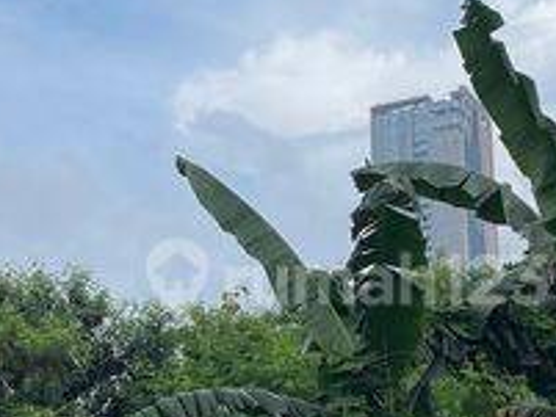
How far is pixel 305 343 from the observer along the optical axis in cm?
1127

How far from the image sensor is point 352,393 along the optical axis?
10868mm

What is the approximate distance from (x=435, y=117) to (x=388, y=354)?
20239mm

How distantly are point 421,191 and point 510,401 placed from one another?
1860 millimetres

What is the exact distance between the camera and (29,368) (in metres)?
24.8

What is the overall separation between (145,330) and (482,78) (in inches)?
690

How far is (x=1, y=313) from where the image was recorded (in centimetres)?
2611

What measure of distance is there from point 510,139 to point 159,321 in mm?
17690

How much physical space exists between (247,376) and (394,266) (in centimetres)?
670

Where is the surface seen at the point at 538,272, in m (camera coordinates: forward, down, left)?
(11.34, 0.44, -1.80)

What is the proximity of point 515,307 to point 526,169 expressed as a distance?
0.98 metres

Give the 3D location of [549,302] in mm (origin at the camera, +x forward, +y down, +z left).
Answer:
(11267, 648, -1870)

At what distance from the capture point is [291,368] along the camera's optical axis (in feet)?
55.7

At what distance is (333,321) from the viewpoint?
11034 mm

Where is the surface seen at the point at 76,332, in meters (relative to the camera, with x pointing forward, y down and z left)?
(25.92, 1.96, 3.16)

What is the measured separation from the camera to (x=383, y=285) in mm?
10477

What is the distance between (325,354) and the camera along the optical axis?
36.6 ft

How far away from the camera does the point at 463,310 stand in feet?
36.2
